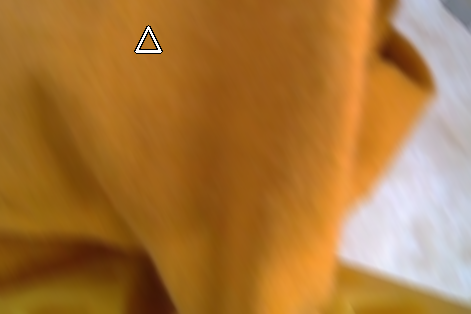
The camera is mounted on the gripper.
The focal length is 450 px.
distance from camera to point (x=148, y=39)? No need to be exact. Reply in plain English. Along the camera's viewing axis, point (x=148, y=39) is 2 in out.
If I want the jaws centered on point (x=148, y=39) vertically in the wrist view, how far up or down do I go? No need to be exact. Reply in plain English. In the end effector frame, the vertical misalignment between the approach axis and point (x=148, y=39) is 2 in up.
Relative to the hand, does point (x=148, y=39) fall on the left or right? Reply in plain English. From the hand's current position, point (x=148, y=39) is to the left.
